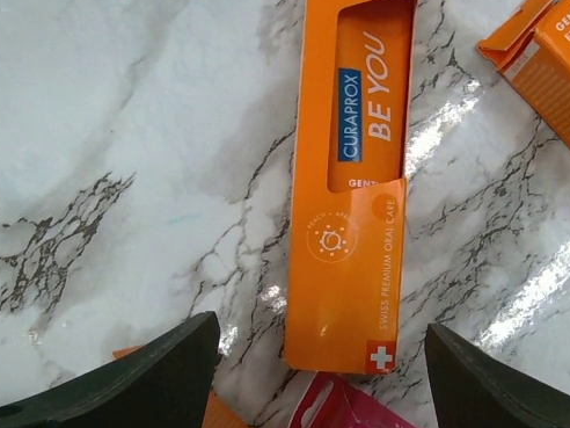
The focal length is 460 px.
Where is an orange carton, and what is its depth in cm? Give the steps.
Location: (353, 98)
Opposite edges: (295, 178), (406, 184)
Apparent size = √((406 - 295)² + (184 - 178)²) = 111 px
Real size ≈ 3.5 cm
Distance = focal length × real size / apparent size = 460 × 3.5 / 111 = 14.5 cm
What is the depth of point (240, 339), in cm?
17.7
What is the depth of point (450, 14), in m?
0.180
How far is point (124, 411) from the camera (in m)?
0.086
